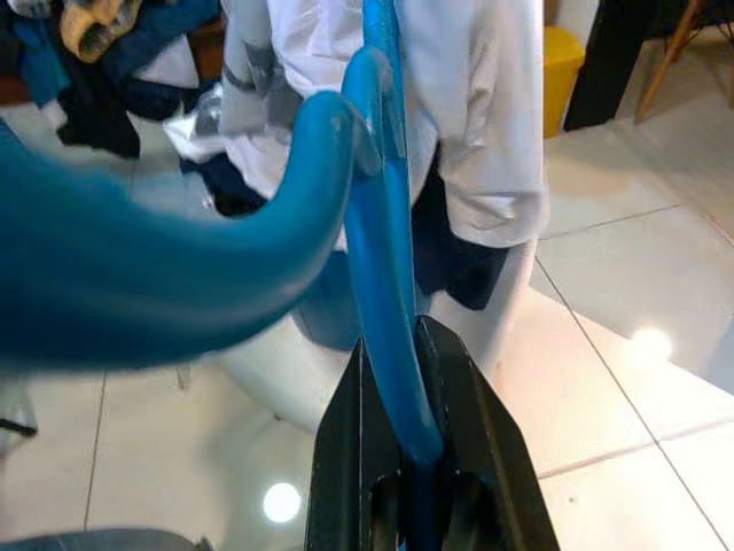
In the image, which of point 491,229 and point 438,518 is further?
point 491,229

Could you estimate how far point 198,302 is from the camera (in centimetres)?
5.4

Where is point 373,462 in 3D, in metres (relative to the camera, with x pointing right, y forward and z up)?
(0.001, 0.066, -0.027)

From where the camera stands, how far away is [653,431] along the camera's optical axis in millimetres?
898

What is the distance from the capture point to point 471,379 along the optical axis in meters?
0.079

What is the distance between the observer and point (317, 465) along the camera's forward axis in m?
0.070

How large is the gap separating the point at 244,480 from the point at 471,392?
997 millimetres

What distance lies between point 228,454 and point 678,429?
2.963 feet

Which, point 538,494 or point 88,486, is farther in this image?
point 88,486

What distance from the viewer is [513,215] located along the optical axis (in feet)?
1.147

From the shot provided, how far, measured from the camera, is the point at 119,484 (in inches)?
38.14

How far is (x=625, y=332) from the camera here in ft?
3.329

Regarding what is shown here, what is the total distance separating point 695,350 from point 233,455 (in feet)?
3.273

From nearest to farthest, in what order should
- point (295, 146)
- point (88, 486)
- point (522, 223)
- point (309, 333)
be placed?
point (295, 146) < point (522, 223) < point (309, 333) < point (88, 486)

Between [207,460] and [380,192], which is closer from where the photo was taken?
[380,192]

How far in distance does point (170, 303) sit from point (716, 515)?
1.077m

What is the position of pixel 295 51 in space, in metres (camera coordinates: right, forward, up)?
(-0.045, 0.296, 0.139)

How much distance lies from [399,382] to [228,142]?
40.1 cm

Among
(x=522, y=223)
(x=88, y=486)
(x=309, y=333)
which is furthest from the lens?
(x=88, y=486)

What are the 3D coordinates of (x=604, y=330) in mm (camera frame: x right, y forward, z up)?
(531, 1026, -135)

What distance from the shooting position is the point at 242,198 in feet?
1.535

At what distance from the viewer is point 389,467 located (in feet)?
0.213

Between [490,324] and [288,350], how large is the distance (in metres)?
0.307
